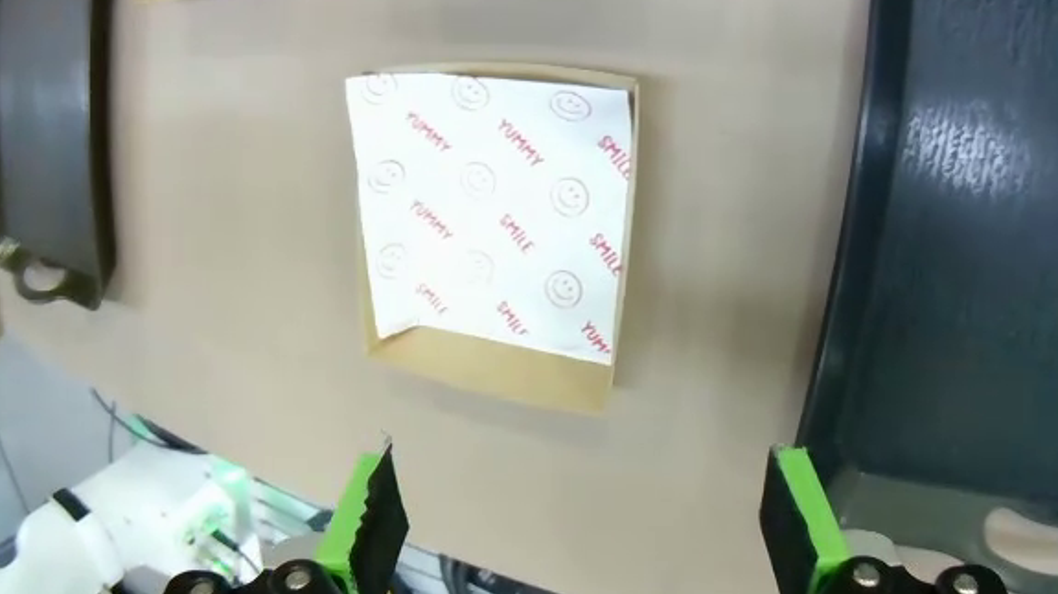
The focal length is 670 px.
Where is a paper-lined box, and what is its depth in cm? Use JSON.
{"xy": [573, 377], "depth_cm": 31.1}
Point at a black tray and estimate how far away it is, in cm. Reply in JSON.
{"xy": [985, 376], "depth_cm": 24.7}
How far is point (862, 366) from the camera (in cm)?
26.4
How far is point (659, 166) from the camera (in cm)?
27.5
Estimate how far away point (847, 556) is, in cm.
9.9
